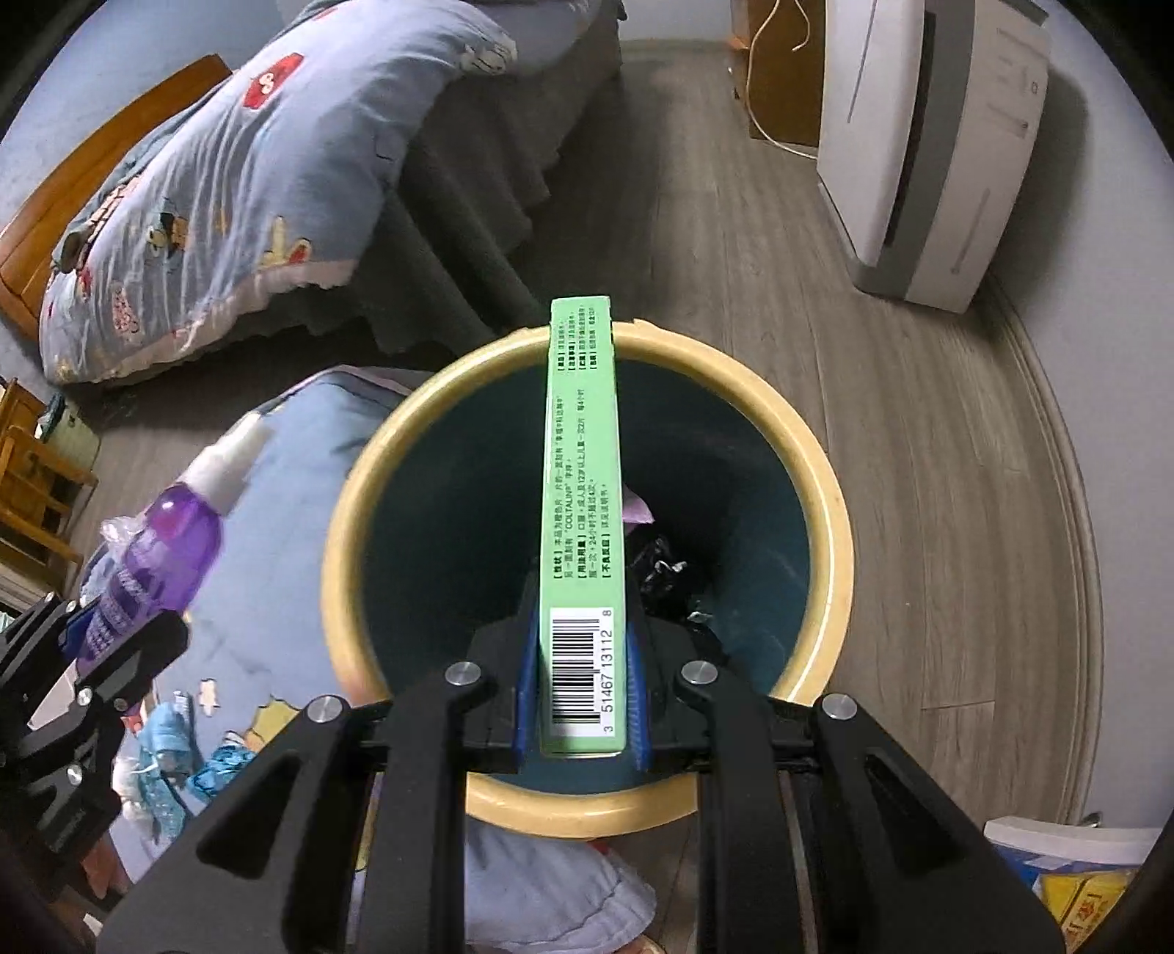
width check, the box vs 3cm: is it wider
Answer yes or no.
no
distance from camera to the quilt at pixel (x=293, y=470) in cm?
The distance between the lens and the quilt is 27.9cm.
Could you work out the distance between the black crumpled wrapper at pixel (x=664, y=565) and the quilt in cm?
Measured in 3D, the distance from the black crumpled wrapper to the quilt is 31.6cm.
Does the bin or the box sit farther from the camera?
Between the bin and the box, the one lying at greater depth is the bin.
